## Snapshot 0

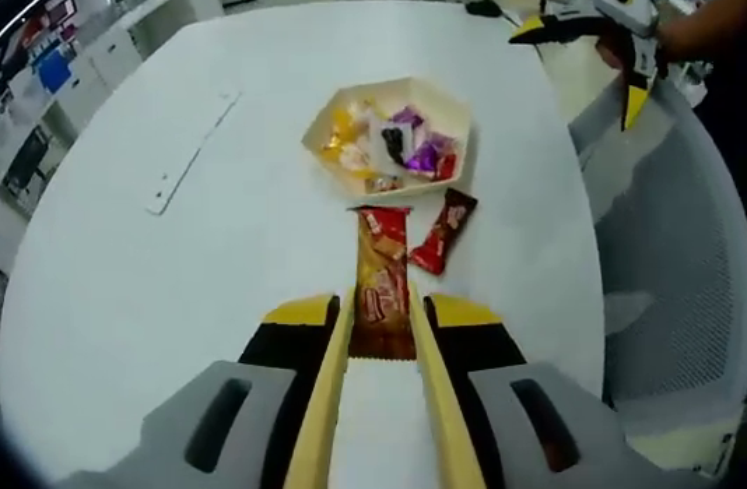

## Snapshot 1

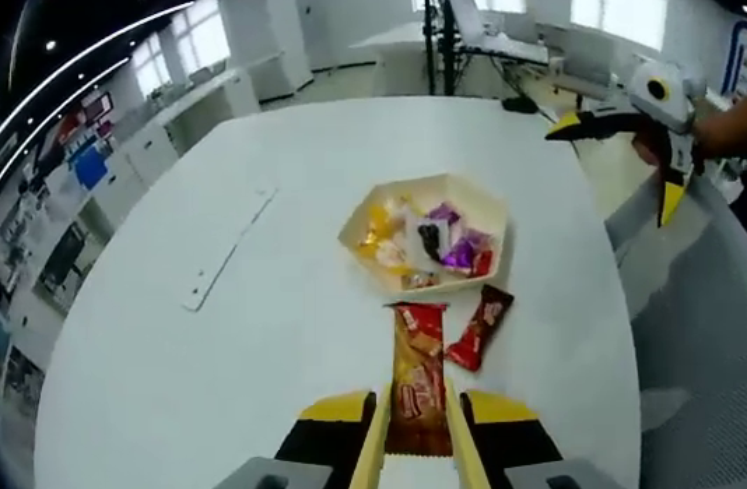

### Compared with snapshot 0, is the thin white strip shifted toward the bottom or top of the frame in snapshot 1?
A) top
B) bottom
B

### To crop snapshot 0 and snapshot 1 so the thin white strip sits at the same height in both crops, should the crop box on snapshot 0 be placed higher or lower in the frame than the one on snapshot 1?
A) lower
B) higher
B

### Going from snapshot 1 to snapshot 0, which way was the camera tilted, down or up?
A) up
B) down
B

